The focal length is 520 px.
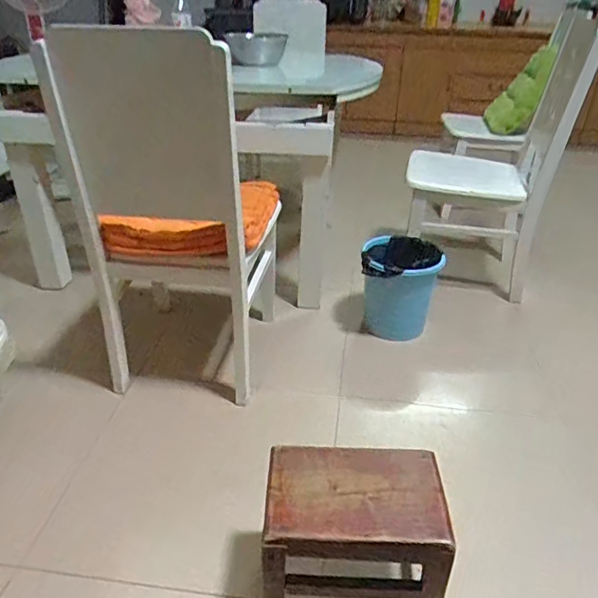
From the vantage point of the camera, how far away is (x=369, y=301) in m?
1.62

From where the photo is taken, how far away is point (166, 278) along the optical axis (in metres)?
1.35

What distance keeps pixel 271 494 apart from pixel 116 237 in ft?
2.42

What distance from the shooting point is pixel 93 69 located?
105.3 cm

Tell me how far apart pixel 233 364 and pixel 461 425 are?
2.093 feet

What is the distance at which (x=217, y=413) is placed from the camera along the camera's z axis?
4.703 feet

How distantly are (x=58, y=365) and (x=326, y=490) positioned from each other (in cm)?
154.4

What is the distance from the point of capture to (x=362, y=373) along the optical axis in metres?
1.79

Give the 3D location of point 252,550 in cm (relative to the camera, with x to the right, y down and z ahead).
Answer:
(-9.5, 51.7, 107.6)

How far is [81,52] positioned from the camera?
3.362ft

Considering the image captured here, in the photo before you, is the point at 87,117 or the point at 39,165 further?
the point at 39,165

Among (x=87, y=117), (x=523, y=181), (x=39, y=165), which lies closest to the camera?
(x=87, y=117)

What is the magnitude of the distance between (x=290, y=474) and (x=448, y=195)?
118.4cm

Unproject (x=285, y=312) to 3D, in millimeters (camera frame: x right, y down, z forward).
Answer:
(-47, 47, 1839)

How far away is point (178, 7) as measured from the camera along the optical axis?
2.06 m

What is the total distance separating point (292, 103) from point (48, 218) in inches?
41.60

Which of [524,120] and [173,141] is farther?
[524,120]

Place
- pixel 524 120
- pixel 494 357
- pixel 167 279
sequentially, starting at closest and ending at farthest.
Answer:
pixel 167 279 → pixel 494 357 → pixel 524 120

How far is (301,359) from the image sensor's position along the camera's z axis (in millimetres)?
1739

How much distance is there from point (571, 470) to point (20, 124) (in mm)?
1881

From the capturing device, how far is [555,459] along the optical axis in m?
1.39

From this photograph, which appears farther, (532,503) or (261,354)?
(261,354)

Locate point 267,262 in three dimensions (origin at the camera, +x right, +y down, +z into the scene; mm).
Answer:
(-100, -119, 1690)
